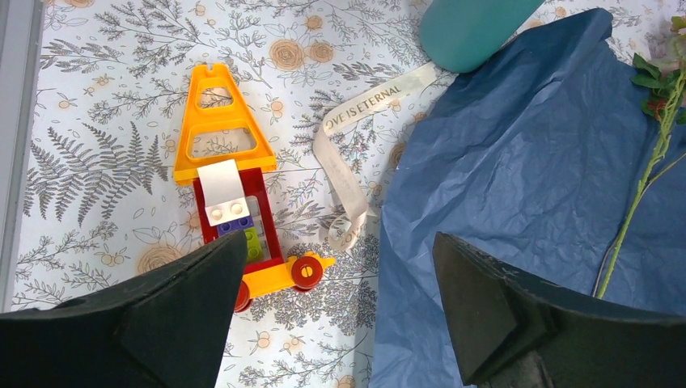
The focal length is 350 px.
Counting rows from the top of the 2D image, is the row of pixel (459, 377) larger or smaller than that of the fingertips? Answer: larger
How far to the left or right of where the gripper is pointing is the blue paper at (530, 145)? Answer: right: 0.222 meters
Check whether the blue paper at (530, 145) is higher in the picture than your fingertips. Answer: yes
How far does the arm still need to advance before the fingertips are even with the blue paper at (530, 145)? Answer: ~0.229 meters
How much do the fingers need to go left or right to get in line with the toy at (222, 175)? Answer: left: 0.101 meters
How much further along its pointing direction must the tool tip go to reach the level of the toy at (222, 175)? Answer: ~0.122 meters
